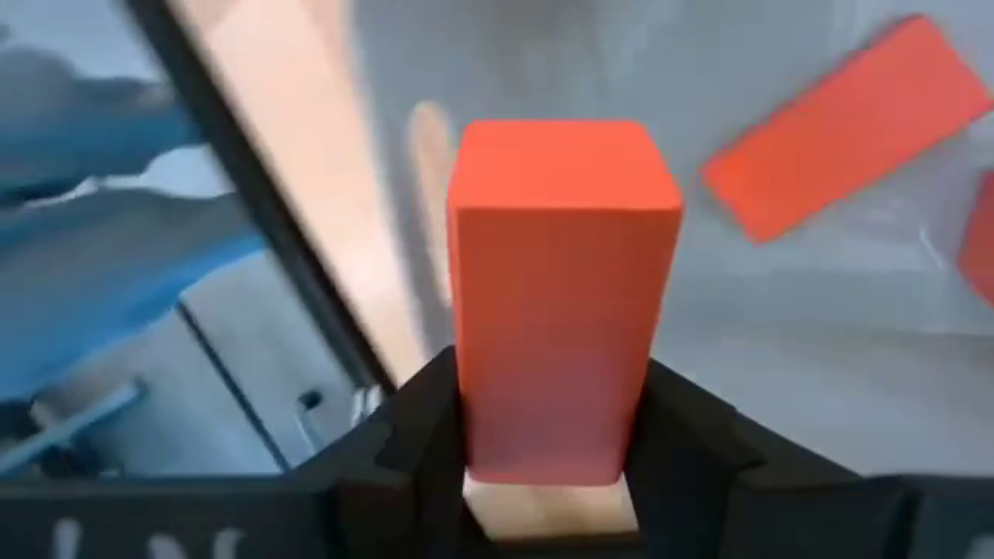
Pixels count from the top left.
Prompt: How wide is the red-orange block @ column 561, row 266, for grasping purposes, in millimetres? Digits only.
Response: 30

